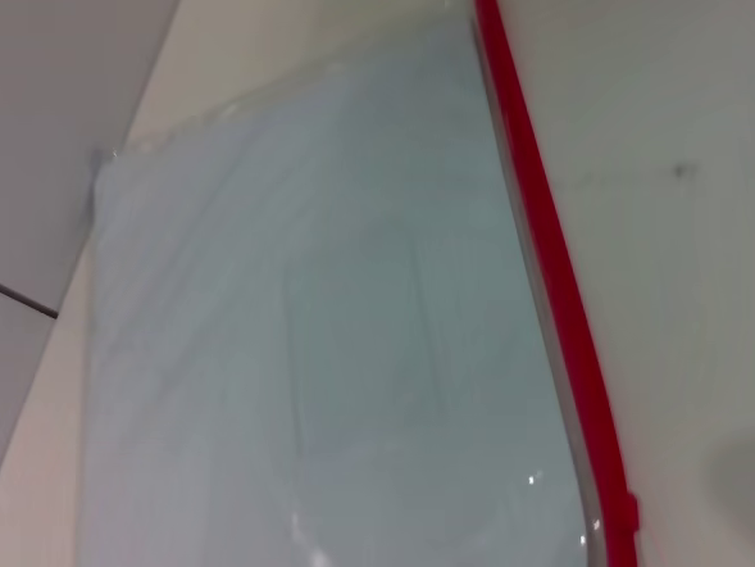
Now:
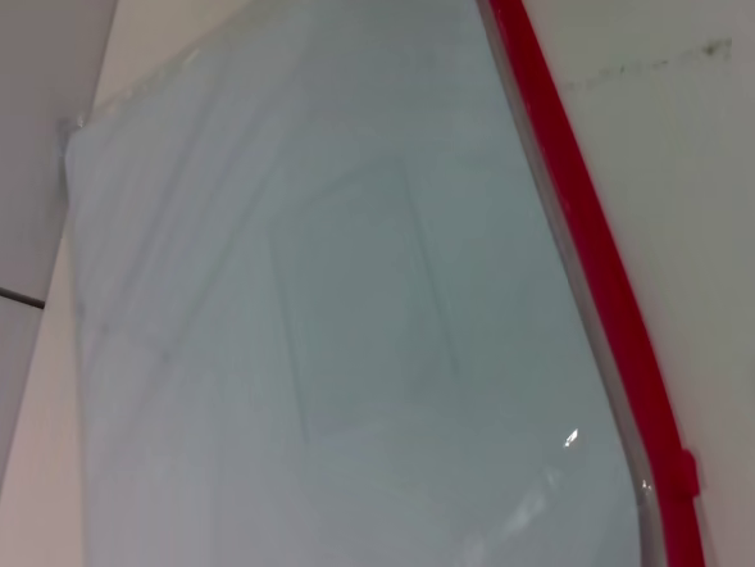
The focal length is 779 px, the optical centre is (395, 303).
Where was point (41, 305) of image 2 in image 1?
[54, 315]
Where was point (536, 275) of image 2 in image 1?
[518, 336]
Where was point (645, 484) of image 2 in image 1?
[595, 521]
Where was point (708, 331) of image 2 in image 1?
[656, 398]
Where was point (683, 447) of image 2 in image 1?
[628, 489]
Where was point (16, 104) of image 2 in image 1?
[61, 132]
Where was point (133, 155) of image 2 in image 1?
[162, 191]
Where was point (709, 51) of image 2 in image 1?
[679, 171]
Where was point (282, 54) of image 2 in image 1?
[312, 122]
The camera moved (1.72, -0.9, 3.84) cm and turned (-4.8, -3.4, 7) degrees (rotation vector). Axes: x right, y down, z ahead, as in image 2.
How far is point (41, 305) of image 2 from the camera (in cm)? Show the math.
In image 1: (54, 315)
Lens distortion: small
Without the rotation = (54, 315) rotated by (4.8, 3.4, -7) degrees = (108, 288)
Shift in x = 108 - 41 = 67 px
Pixels from centre = 108 - 395 = -287 px
Depth = (focal length * move right - pixels from centre * move ahead) / shift = (779 * 1.72 - (-287) * 3.84) / 67 = (1339.88 - (-1102.08)) / 67 = 2441.96 / 67 = 36.4 cm
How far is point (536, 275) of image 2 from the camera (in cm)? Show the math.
In image 1: (518, 336)
Lens distortion: small
Without the rotation = (518, 336) rotated by (4.8, 3.4, -7) degrees = (565, 253)
Shift in x = 565 - 536 = 29 px
Pixels from centre = 565 - 395 = 170 px
Depth = (focal length * move right - pixels from centre * move ahead) / shift = (779 * 1.72 - 170 * 3.84) / 29 = (1339.88 - 652.8) / 29 = 687.08 / 29 = 23.7 cm
